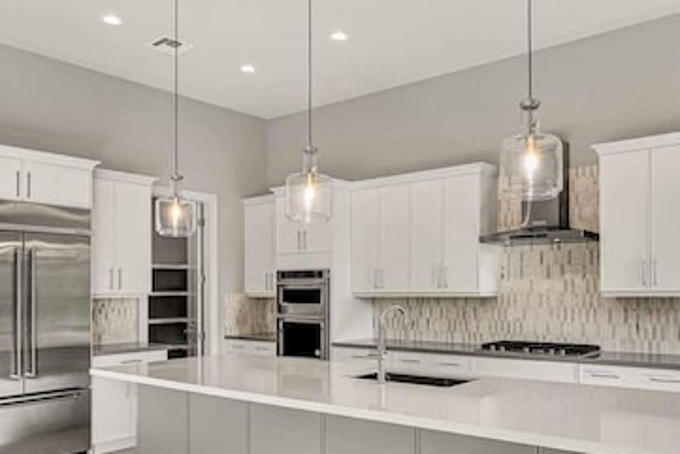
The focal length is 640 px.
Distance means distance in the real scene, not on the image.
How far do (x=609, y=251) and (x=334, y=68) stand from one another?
117 inches

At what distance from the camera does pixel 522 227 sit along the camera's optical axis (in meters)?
5.07

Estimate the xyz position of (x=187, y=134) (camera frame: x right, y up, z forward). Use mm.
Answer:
(-1534, 923, 6821)

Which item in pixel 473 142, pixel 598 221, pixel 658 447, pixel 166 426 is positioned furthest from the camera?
pixel 473 142

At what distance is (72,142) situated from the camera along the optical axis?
5.92m

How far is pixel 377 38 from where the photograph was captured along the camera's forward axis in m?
5.25

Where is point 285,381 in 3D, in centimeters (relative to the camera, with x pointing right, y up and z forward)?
(-28, -82, 334)

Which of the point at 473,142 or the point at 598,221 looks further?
the point at 473,142

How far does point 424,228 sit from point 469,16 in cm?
178

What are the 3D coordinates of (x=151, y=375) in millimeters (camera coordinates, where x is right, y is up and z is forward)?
(-1058, -853, 3686)

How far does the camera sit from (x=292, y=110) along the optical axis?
7.29 m

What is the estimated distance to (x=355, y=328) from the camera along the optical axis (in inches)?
241

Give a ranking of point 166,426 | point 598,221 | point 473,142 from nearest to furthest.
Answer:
point 166,426
point 598,221
point 473,142

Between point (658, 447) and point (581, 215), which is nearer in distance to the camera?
point (658, 447)

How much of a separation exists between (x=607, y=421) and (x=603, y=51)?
3.63 m

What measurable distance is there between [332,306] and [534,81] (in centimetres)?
266

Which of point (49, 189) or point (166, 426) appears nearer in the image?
point (166, 426)

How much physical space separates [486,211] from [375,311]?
1635 mm

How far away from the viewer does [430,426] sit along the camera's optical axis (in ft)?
7.57

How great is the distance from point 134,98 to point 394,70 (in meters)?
2.49

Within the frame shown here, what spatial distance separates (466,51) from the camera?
545cm

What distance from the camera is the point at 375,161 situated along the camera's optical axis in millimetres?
6480

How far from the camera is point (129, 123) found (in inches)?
250
